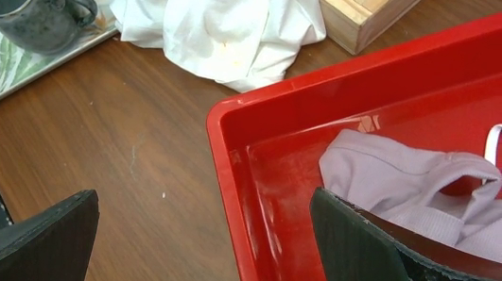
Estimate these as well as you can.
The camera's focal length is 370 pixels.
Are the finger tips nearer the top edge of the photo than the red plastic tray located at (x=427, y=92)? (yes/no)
No.

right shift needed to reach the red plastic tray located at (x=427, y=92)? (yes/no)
Yes.

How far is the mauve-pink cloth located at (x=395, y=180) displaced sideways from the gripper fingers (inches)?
Right 6.0 in.

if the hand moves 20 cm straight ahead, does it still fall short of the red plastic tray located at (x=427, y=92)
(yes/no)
No.

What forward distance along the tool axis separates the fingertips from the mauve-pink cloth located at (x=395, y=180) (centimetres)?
9.2 cm.

